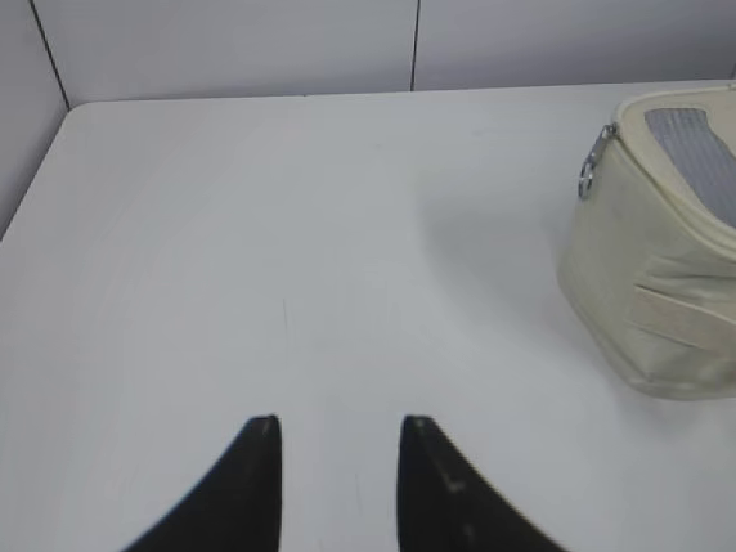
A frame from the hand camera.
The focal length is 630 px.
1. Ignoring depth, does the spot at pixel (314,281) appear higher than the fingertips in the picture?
yes
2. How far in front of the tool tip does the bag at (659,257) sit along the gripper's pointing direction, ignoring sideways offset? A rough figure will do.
23 cm
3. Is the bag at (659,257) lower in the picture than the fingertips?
no
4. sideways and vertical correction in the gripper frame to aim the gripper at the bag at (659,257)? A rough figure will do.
right: 18 cm; down: 3 cm
